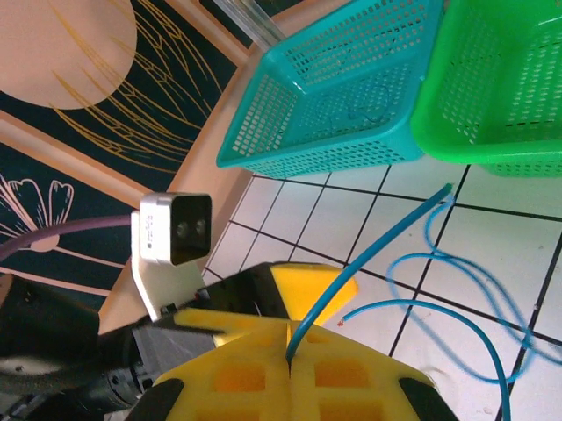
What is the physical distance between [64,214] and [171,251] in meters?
0.490

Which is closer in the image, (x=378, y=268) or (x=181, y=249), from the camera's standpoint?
(x=181, y=249)

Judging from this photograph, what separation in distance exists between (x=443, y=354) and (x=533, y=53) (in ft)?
1.095

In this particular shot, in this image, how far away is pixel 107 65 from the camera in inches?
22.86

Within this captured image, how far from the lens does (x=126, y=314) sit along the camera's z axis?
665 millimetres

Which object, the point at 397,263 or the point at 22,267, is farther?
the point at 22,267

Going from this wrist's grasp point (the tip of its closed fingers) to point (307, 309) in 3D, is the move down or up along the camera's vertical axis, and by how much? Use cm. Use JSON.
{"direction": "down", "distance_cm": 3.1}

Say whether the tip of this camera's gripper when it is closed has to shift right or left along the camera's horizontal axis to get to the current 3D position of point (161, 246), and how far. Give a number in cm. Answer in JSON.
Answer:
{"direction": "left", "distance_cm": 7.0}

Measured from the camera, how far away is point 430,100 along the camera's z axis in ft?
1.081

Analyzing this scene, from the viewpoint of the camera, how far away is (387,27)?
1.659 ft

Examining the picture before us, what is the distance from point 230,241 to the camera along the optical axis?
0.638 metres

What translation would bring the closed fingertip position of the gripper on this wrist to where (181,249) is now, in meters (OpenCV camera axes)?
(-0.060, -0.014, 0.108)

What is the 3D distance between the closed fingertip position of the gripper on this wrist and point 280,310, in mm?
157

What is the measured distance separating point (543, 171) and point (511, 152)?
7.5 centimetres

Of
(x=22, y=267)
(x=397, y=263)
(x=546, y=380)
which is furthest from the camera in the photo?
(x=22, y=267)

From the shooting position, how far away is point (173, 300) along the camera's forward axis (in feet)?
0.693

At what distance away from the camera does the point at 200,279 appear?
0.235 metres

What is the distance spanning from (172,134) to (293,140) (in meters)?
0.234

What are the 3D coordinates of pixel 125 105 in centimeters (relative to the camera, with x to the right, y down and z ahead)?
(-27.4, -19.1, 60.7)

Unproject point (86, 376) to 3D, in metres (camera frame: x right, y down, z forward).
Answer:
(-0.115, 0.097, 0.204)

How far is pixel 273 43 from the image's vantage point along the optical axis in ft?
2.397

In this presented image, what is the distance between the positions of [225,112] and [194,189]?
0.172 m

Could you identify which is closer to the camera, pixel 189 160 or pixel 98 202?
pixel 98 202

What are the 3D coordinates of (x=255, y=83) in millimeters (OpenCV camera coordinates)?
(-46, -236, 626)

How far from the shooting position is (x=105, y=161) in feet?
1.982

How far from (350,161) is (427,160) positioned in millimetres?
94

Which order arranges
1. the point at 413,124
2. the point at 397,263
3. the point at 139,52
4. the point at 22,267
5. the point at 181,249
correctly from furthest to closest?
the point at 139,52
the point at 22,267
the point at 397,263
the point at 413,124
the point at 181,249
